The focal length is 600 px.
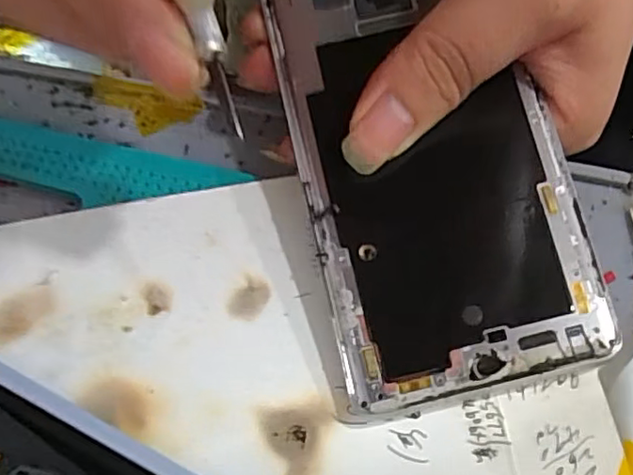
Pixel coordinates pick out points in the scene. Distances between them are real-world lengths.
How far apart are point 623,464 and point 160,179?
16.5 centimetres

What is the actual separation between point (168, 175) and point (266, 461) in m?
0.101

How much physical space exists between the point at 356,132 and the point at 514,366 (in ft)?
0.254

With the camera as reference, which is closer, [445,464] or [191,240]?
[445,464]

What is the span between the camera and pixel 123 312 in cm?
18.7

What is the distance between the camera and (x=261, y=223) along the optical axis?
0.637 ft

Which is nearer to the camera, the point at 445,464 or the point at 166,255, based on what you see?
the point at 445,464

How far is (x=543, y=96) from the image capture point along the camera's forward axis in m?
0.177

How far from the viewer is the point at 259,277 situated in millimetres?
185

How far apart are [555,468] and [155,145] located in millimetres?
167

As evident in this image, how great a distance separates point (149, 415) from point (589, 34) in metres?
0.159

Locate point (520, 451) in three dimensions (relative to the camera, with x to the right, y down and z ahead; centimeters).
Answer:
(5.3, 5.5, 14.4)

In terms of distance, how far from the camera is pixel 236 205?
0.654 feet

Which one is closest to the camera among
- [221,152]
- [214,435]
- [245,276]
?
[214,435]

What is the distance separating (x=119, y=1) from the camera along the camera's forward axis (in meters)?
0.145

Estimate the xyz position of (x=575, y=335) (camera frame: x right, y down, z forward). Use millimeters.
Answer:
(68, 25, 149)

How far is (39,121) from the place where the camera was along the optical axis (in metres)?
0.240

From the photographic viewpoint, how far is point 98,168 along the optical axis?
22.0 cm

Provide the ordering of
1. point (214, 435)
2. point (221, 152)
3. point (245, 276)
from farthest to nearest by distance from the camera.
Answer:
point (221, 152), point (245, 276), point (214, 435)

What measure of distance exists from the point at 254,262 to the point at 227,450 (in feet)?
0.183

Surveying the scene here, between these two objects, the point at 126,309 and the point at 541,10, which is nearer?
the point at 541,10

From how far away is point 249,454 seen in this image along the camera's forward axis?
0.521 ft

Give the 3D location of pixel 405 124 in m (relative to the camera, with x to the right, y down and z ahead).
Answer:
(0.026, -0.030, 0.175)
